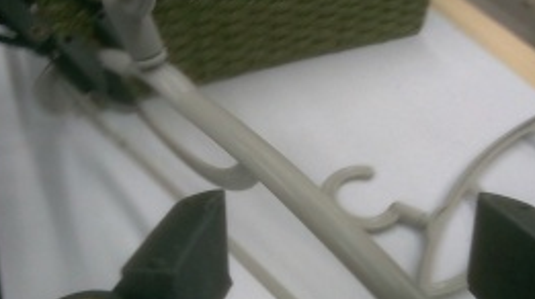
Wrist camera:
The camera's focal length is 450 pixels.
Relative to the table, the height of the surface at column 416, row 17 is 2.2 cm.
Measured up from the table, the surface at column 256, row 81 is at 0.0 cm.
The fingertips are 17.3 cm off the table.
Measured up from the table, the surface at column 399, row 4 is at 4.1 cm.
